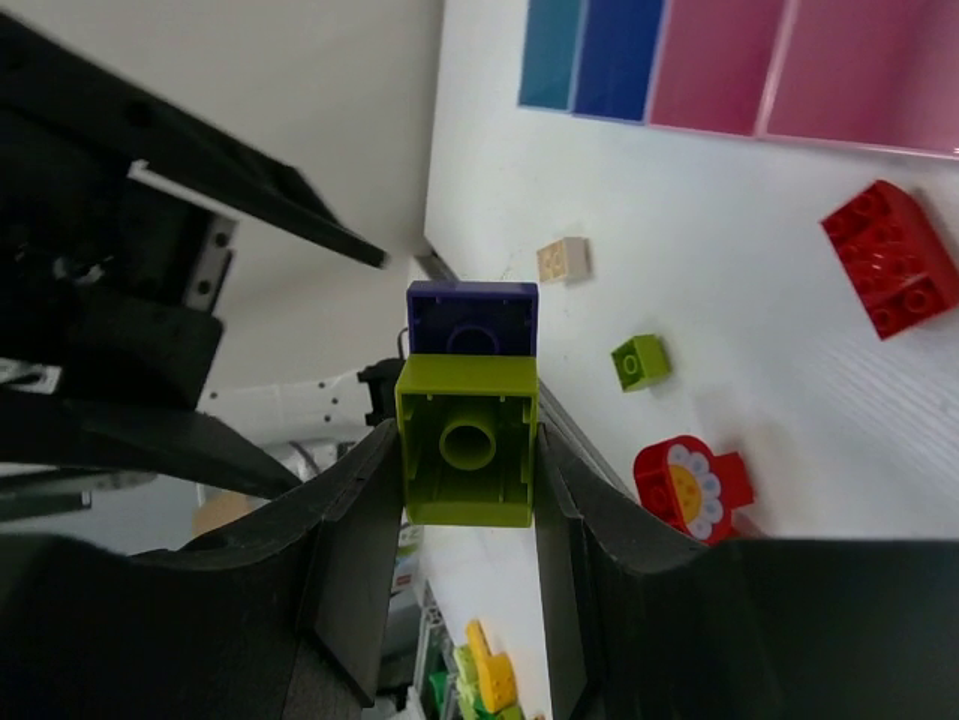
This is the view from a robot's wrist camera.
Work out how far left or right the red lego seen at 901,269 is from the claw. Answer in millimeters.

Maybe 177 millimeters to the right.

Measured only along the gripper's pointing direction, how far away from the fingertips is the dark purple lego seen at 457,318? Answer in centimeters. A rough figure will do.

Close to 2 centimeters.

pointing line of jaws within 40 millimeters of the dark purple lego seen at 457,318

yes

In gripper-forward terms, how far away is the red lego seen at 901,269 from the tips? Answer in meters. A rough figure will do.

It's 0.11 meters.

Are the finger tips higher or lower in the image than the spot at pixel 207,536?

The finger tips are higher in the image.

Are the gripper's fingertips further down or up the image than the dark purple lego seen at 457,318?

The gripper's fingertips are further down in the image.

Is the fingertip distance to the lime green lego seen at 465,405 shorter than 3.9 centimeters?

yes

